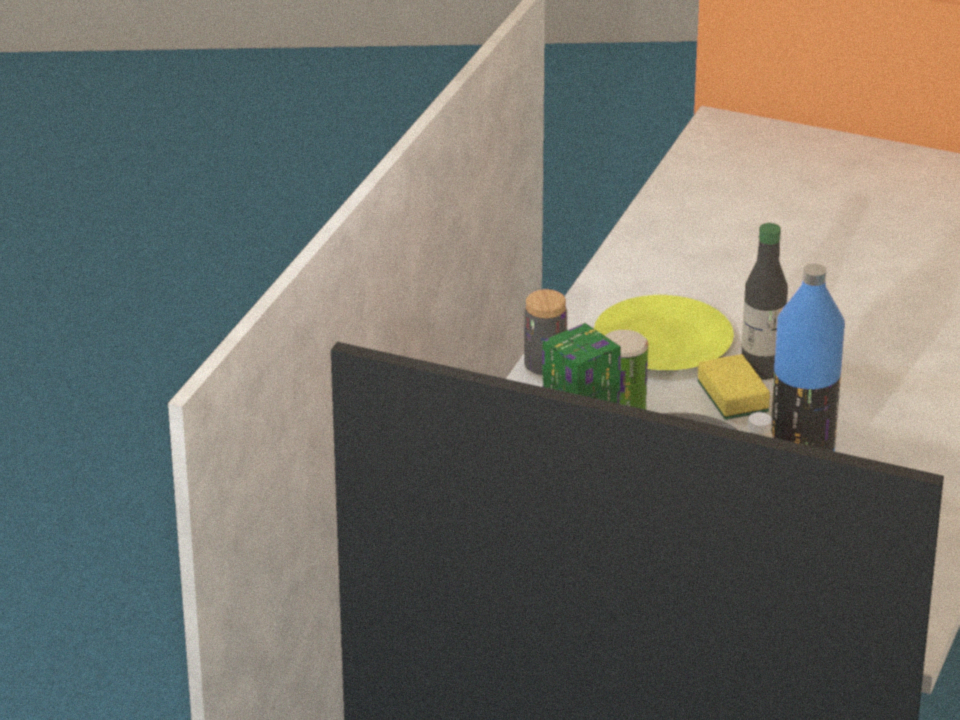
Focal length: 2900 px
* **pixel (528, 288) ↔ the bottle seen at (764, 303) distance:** 3.5 feet
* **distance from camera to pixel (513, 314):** 16.4 feet
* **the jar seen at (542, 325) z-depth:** 13.3 feet
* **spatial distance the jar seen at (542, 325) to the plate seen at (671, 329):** 0.8 feet
